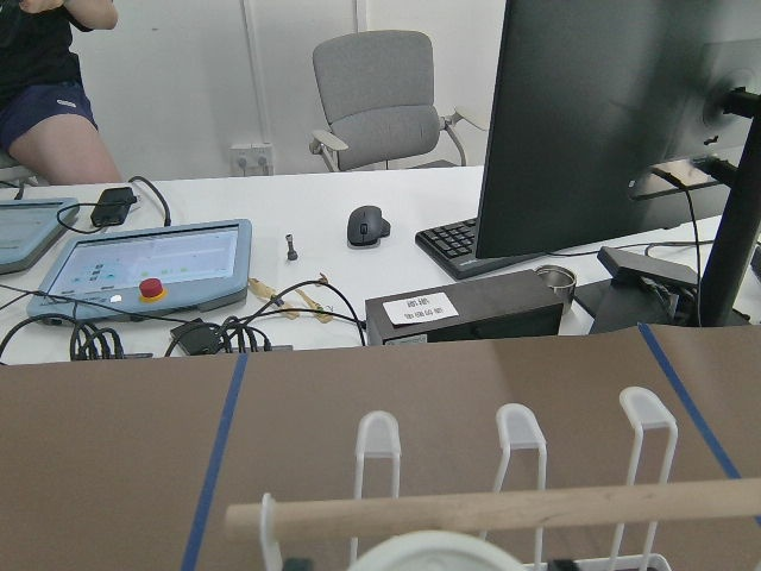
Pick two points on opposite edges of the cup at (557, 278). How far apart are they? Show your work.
Real size ≈ 5.5 cm
Opposite edges: (549, 265), (572, 300)
Apparent size = √((572 - 549)² + (300 - 265)²) = 42 px
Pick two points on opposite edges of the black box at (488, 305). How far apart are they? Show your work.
Real size ≈ 23.4 cm
Opposite edges: (367, 313), (561, 301)
Apparent size = √((561 - 367)² + (313 - 301)²) = 194 px
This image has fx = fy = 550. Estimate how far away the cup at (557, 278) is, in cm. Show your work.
Depth = focal length · real size / apparent size = 550 · 5.5 / 42 = 72.0 cm
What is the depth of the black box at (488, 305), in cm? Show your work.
Depth = focal length · real size / apparent size = 550 · 23.4 / 194 = 66.3 cm
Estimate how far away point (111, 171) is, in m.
1.320
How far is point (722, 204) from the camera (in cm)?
67.6
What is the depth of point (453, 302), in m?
0.668
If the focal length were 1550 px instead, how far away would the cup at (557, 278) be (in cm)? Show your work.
Depth = focal length · real size / apparent size = 1550 · 5.5 / 42 = 203.0 cm
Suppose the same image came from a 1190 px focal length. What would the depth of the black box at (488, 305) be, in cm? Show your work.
Depth = focal length · real size / apparent size = 1190 · 23.4 / 194 = 143.5 cm
